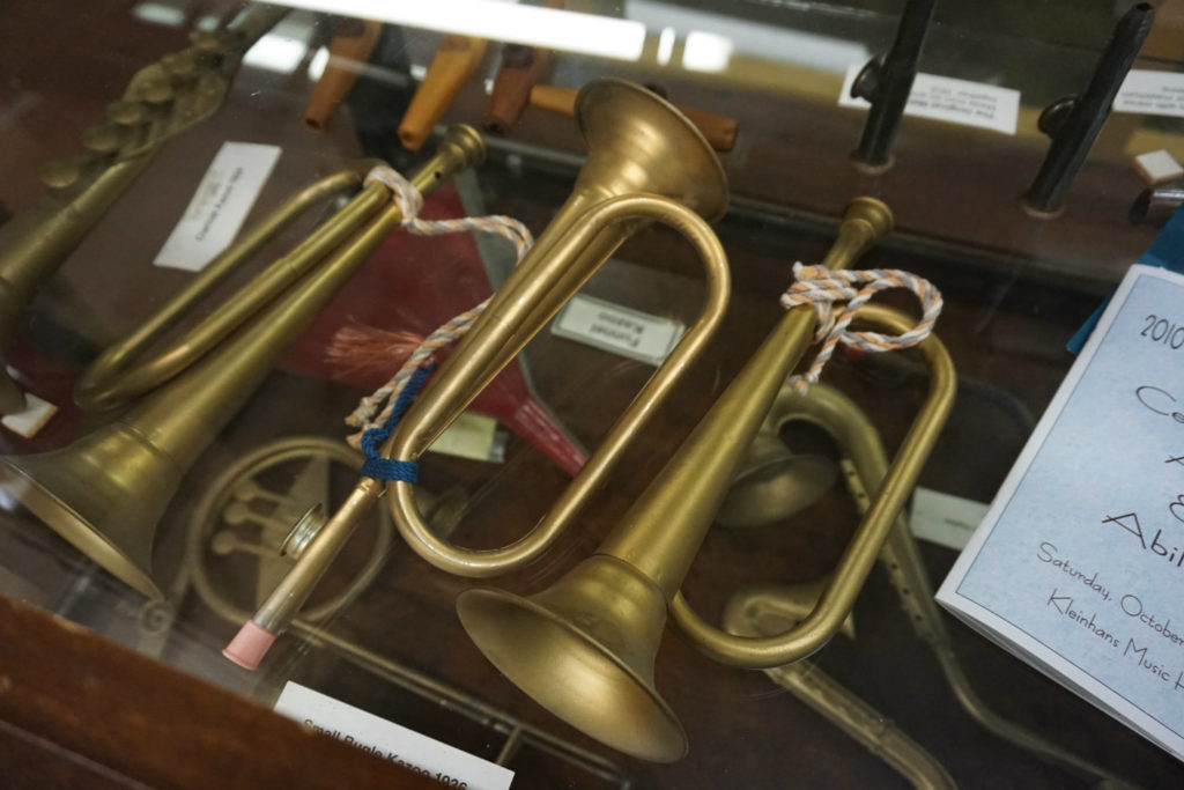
Give the 3D distance separating the white label card at 949,101 and the brass wind instrument at 533,293. Tell me briefly.
About 0.273 m, straight-line.

Give the 3D distance separating the tasseled cord at 420,359 and the spot at 539,418. Tell me briefly.
About 0.068 m, straight-line.

Give the 3D distance separating the spot at 1051,249 and the spot at 1057,304. Tell me briefly.
About 0.028 m, straight-line.

How far away from the viewer does the spot at 1057,304 sit? Answer in a sentence.
I'd say 0.476 m.

Where along the depth axis is the tasseled cord at 420,359, counting from the camera? Answer in a sentence.
I'd say 0.398 m.

